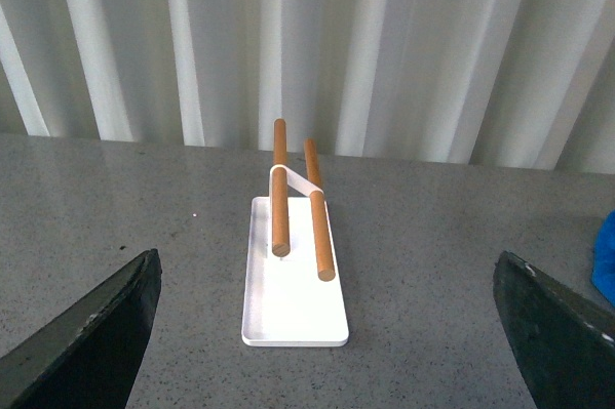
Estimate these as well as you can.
* **the white tray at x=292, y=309 vertical alignment error from the gripper axis, hand camera:** 0.27 meters down
* **fingertips to the white tray along approach axis:** 0.23 meters
